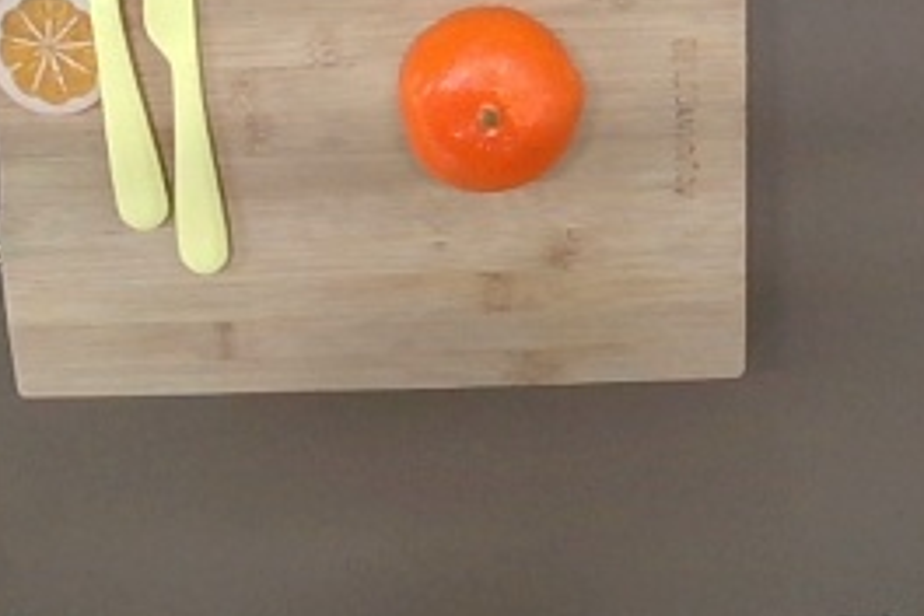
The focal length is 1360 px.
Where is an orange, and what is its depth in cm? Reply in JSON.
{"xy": [491, 85], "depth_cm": 52.3}
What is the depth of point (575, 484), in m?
0.635
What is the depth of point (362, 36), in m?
0.573
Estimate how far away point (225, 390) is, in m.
0.611
